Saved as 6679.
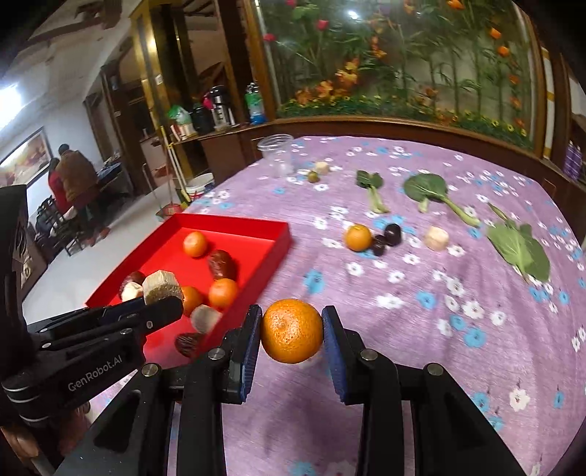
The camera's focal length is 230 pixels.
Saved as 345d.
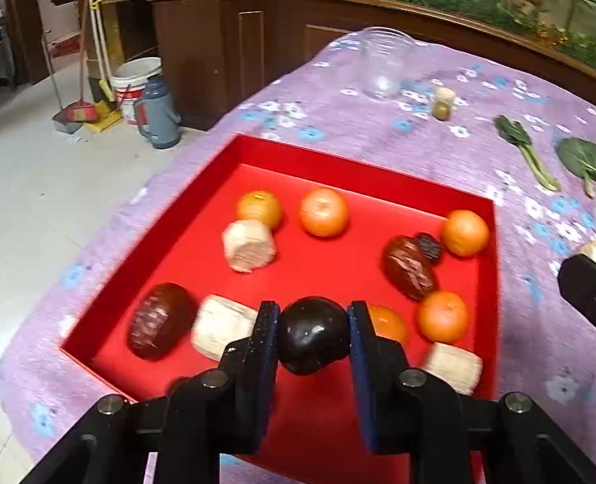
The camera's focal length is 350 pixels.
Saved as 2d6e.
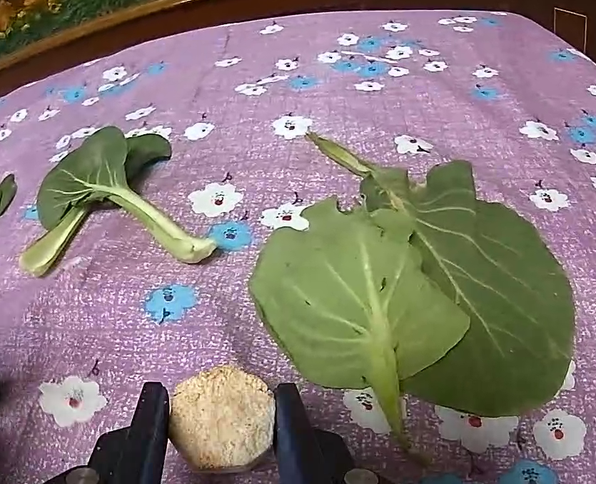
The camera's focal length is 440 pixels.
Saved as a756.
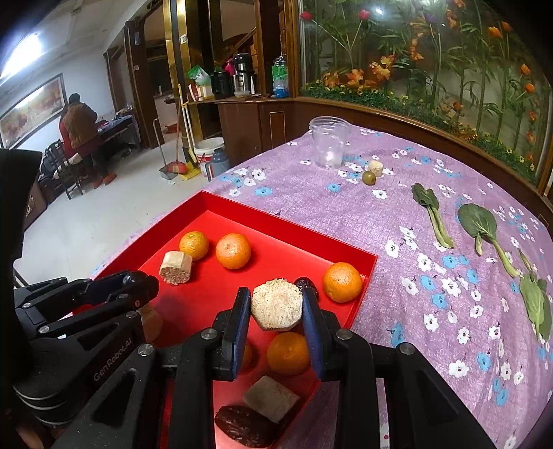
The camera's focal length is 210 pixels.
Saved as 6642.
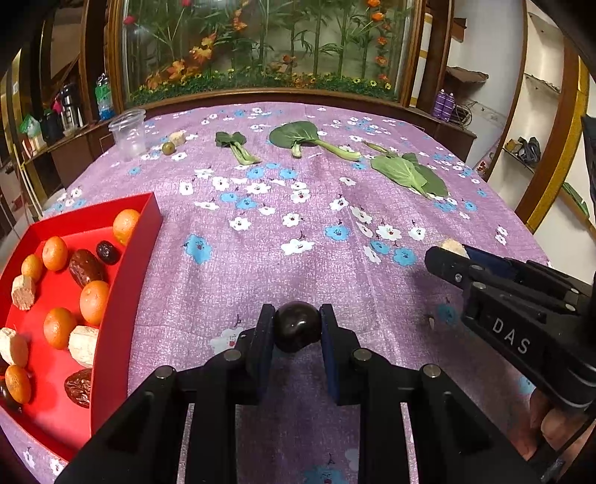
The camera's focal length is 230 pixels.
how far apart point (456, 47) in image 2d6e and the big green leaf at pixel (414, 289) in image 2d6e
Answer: 31.2 cm
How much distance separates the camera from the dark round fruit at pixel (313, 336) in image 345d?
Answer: 10.7 cm
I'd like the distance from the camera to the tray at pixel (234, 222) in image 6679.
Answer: 31.6 cm
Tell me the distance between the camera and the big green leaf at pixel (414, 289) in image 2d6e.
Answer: 15.3 cm
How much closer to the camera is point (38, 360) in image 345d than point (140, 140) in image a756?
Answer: 272.3 cm
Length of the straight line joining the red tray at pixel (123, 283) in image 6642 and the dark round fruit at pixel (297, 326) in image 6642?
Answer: 12.1 cm
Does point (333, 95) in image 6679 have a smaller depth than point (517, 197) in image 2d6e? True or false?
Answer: false
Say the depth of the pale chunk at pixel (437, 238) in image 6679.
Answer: 23.3 cm
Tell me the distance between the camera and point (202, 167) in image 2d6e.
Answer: 26.0 cm
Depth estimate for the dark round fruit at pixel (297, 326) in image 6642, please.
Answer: 10.5 cm
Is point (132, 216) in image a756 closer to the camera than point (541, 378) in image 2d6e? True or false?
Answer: false
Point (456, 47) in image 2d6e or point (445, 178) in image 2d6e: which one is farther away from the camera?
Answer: point (456, 47) in image 2d6e
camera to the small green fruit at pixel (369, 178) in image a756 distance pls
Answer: 31.8 cm
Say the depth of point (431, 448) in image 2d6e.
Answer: 12.1 cm
